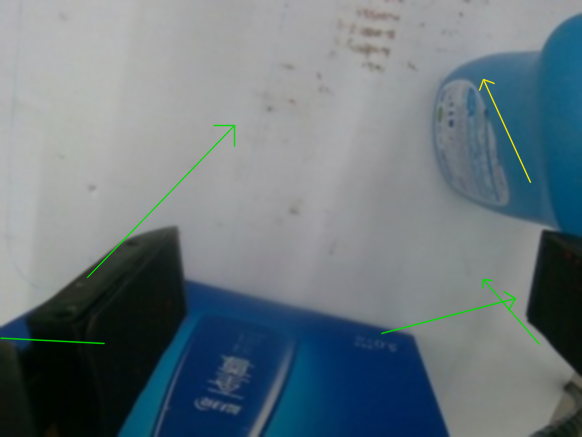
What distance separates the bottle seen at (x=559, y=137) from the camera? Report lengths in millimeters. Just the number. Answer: 124
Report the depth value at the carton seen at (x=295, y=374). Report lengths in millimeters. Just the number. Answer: 231
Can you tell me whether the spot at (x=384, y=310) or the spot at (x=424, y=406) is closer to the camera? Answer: spot at (x=424, y=406)
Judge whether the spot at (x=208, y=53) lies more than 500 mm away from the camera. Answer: no
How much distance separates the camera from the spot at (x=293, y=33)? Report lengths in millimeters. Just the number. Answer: 267
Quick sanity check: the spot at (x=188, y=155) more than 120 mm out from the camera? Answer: yes
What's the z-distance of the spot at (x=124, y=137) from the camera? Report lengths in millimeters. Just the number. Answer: 292
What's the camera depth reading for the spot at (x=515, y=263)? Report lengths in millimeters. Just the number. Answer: 290
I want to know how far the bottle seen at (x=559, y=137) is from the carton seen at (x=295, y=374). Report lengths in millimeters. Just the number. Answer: 181
